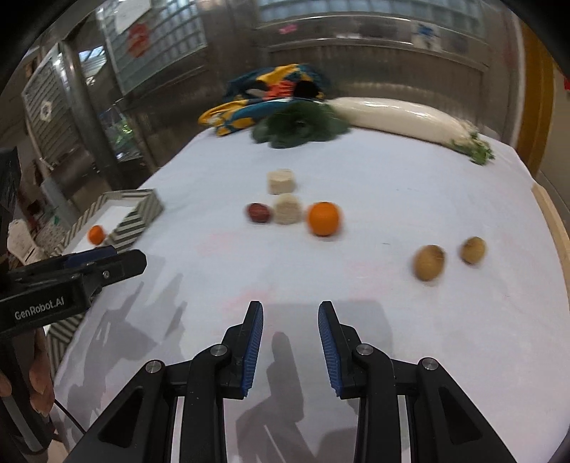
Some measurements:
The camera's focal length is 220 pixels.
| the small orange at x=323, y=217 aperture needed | 1.2in |
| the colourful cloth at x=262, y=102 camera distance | 17.0in |
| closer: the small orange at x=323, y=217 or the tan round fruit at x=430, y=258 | the tan round fruit |
